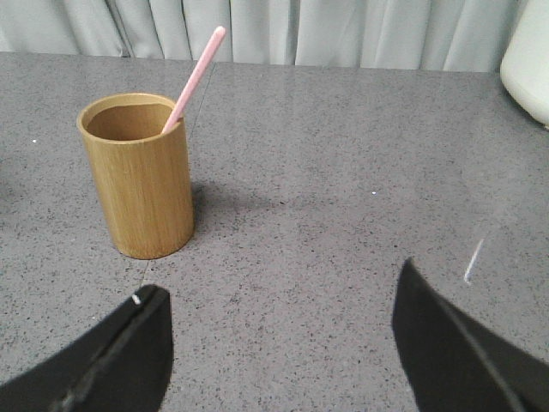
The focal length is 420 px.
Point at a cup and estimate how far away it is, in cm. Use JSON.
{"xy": [138, 162], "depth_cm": 32.7}
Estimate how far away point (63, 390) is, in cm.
6.8
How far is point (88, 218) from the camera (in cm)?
44.0
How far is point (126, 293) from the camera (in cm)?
37.0
